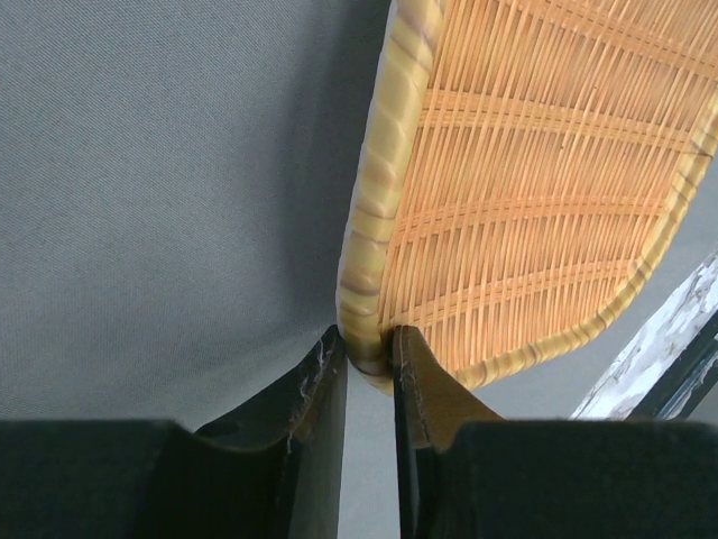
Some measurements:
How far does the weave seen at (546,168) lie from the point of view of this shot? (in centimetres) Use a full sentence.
The weave seen at (546,168) appears at a camera distance of 17.4 cm.

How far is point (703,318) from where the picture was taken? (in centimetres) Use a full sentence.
The range from the camera to point (703,318) is 37.5 cm.

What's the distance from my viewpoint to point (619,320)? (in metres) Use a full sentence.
The camera sees point (619,320) at a depth of 0.256 m.

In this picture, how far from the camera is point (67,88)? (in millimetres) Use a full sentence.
From the viewpoint of this photo, point (67,88) is 107 mm away.

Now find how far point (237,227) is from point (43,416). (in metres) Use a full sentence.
Point (237,227) lies at a distance from point (43,416) of about 0.070 m.

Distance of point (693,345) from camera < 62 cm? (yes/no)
yes

